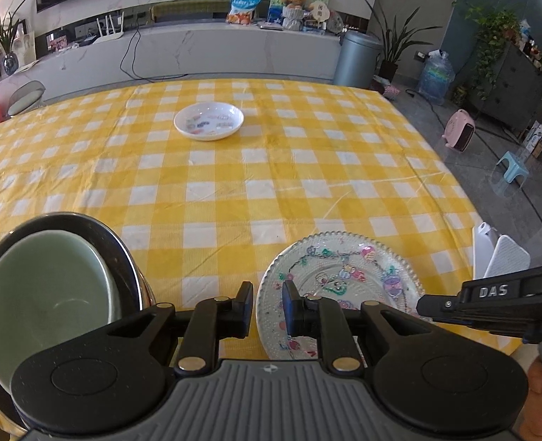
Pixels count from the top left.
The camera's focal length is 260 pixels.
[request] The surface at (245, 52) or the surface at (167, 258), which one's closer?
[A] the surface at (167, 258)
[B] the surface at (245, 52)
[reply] A
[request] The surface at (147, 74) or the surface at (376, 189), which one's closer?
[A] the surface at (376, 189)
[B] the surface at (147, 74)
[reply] A
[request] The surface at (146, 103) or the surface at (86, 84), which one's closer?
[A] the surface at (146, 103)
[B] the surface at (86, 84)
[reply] A
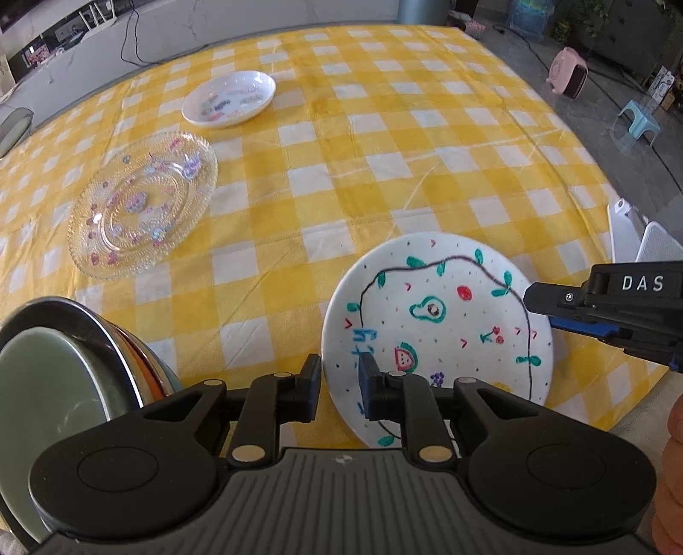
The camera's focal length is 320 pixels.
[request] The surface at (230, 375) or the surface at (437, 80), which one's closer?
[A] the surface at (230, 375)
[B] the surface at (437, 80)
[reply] A
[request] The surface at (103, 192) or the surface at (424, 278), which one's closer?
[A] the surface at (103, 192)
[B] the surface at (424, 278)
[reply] B
